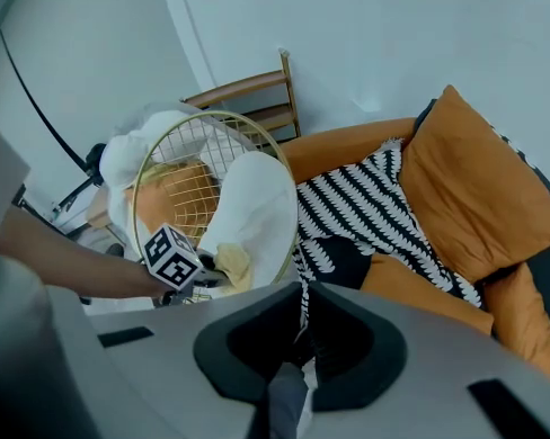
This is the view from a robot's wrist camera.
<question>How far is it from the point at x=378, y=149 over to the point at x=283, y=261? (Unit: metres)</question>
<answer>Approximately 0.524 m.</answer>
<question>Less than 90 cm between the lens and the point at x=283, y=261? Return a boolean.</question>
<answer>True</answer>
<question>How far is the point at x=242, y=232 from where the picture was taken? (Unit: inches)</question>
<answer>Looks like 17.4 in.</answer>
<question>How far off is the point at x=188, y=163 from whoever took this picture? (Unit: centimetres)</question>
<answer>About 60.1 cm.</answer>
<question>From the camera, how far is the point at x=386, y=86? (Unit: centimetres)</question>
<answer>Roughly 67.2 cm.</answer>
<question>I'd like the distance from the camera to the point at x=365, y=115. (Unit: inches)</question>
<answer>Close to 35.3 in.</answer>
